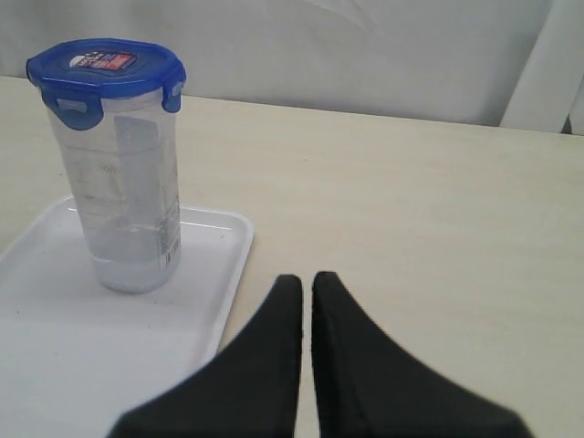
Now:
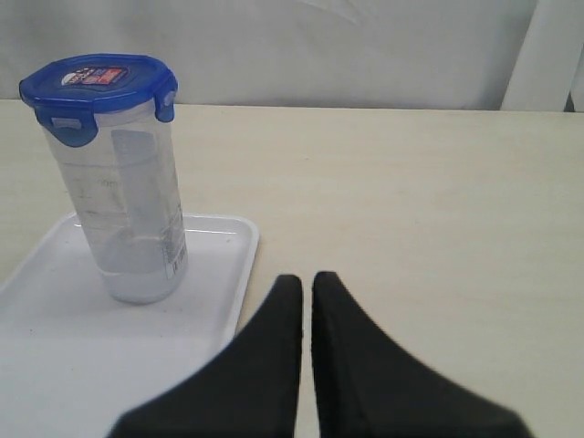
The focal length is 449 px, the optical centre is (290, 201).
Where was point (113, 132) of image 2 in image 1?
[117, 118]
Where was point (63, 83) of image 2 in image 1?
[71, 65]
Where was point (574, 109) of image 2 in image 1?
[571, 132]
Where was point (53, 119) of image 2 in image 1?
[59, 100]
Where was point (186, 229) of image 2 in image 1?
[181, 221]
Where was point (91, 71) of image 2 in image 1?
[100, 55]
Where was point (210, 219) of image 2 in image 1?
[206, 213]
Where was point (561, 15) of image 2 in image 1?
[567, 37]
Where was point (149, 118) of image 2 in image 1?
[155, 107]
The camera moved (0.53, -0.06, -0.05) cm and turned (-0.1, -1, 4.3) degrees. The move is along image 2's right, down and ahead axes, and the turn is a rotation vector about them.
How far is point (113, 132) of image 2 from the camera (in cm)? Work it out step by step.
Same point in image 1: (117, 118)
Lens distortion: small
Without the rotation = (117, 118) rotated by (0.1, 1, -4.3) degrees = (120, 131)
Disparity in x = 120 - 113 = 7 px, too small to triangulate
Estimated depth ~ 26.4 cm
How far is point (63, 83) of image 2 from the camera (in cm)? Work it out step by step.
Same point in image 1: (71, 65)
Lens distortion: small
Without the rotation = (71, 65) rotated by (0.1, 1, -4.3) degrees = (71, 82)
Disparity in x = 71 - 63 = 8 px, too small to triangulate
Estimated depth ~ 26.8 cm
